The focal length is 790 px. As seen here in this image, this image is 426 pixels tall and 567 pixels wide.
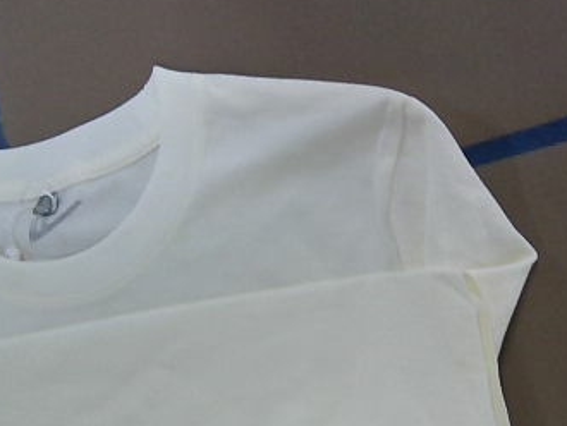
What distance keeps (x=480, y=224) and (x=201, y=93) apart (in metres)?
0.15

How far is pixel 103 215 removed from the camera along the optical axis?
1.390 feet

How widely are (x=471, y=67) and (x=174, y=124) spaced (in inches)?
5.87

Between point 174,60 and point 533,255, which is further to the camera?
point 174,60

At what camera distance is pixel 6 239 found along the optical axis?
0.45 metres

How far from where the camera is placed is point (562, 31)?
32.0cm

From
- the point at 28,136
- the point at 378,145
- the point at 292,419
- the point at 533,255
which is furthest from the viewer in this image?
the point at 28,136

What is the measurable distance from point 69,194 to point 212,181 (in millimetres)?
85

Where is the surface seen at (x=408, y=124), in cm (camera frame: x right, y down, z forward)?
(5.5, -3.9, 34.7)

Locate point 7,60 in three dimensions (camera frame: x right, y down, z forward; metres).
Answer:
(-0.148, -0.082, 0.447)

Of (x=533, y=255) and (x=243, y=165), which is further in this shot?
(x=243, y=165)

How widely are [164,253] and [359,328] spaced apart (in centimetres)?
11.0

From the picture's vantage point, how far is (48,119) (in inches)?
17.24

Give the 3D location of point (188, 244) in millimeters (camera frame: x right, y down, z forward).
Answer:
(-47, 16, 402)

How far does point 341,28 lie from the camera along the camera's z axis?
0.36 m

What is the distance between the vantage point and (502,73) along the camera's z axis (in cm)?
33.3

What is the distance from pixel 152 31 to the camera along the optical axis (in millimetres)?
407

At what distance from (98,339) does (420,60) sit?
221 mm

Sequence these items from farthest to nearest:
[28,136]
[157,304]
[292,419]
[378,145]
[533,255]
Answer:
[28,136]
[157,304]
[292,419]
[378,145]
[533,255]

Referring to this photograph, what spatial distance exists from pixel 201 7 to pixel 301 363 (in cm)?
17.9

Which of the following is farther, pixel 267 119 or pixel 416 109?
pixel 267 119

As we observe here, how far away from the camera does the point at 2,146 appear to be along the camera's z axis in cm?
45.2

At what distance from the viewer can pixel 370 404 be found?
363 mm
